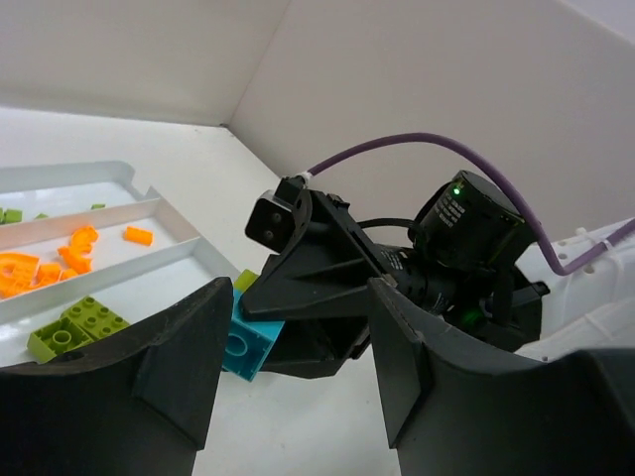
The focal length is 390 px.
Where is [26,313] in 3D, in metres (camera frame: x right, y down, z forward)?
(-0.254, 0.061, 0.332)

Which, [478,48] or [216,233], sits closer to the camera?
[216,233]

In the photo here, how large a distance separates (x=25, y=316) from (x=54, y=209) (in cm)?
15.6

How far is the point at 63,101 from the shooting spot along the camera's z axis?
61.3cm

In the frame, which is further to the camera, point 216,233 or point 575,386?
point 216,233

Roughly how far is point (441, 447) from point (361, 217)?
0.770m

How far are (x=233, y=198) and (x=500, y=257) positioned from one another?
502mm

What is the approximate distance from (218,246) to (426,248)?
0.358 meters

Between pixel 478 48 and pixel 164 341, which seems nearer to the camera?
pixel 164 341

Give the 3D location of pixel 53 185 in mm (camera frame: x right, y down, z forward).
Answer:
(-320, -69, 462)

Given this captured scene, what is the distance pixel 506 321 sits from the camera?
0.970 ft

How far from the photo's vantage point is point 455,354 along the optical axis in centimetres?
7.5

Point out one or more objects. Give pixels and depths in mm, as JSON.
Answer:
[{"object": "teal lego", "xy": [248, 342], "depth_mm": 179}]

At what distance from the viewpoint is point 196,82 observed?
30.94 inches

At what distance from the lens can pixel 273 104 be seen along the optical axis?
0.882 metres

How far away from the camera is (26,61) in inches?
21.19

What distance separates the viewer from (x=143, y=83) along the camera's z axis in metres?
0.698

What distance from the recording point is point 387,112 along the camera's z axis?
76.1 cm
